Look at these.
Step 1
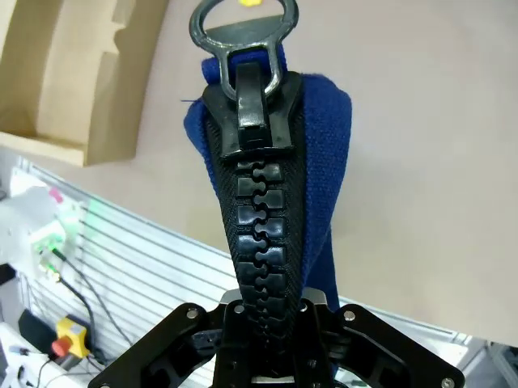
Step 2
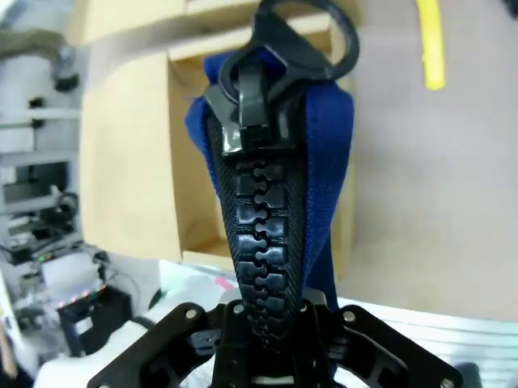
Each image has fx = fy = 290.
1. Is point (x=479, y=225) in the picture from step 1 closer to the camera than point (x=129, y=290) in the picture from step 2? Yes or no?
yes
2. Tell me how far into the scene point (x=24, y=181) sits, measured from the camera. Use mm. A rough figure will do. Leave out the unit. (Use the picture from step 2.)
1887
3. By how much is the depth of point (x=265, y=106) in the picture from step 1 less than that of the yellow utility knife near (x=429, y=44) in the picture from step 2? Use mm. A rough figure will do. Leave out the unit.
164
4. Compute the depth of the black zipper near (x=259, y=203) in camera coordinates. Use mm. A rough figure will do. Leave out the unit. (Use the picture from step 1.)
86
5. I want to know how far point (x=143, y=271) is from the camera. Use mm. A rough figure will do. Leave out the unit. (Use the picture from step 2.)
1840
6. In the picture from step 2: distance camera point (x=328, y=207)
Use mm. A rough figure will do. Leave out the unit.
94
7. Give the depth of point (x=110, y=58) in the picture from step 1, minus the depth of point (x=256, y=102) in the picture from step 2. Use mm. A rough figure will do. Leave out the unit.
130
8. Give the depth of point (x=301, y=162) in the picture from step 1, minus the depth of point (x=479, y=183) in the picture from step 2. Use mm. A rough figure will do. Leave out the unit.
-169
